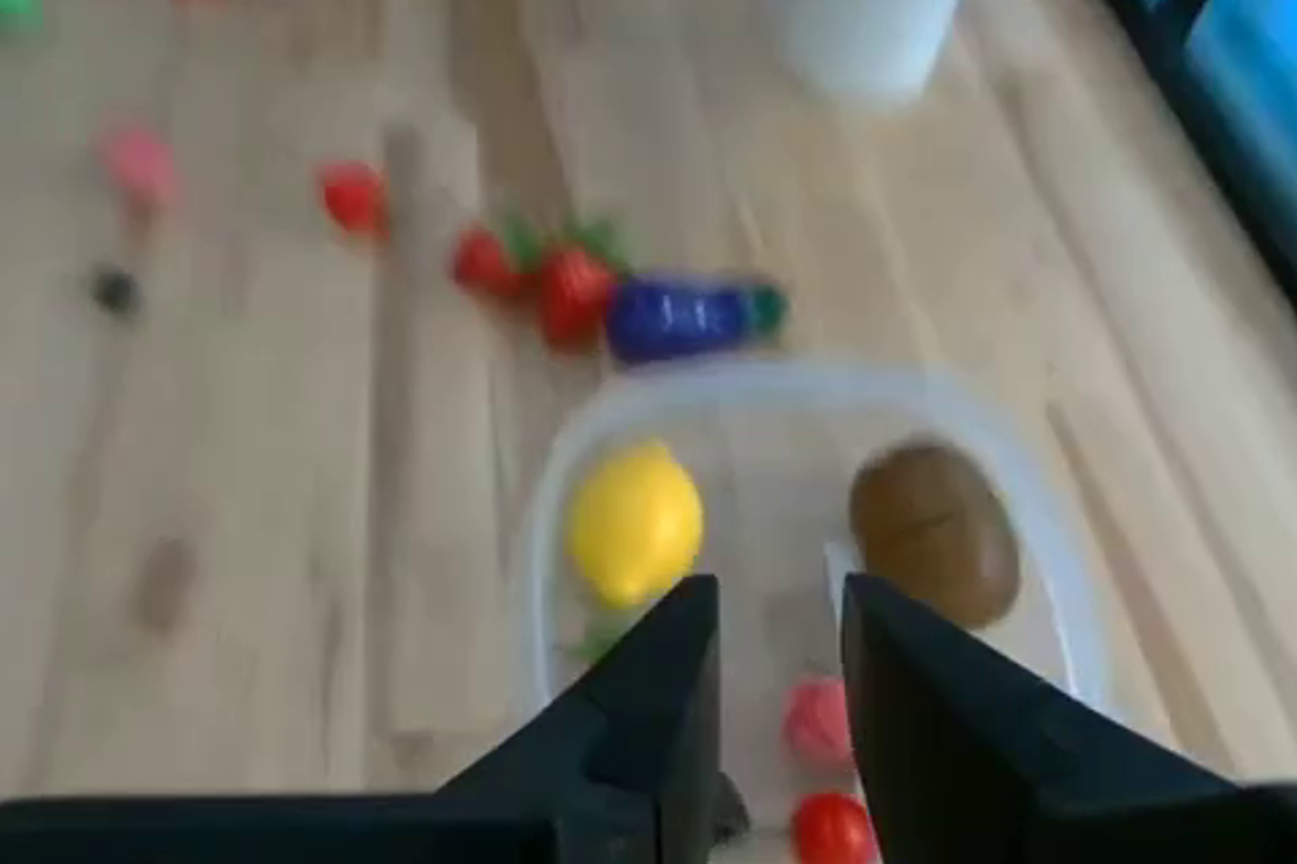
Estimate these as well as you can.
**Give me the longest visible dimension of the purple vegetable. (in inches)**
3 inches

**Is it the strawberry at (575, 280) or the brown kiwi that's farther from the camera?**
the strawberry

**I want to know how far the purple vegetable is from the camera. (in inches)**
13 inches

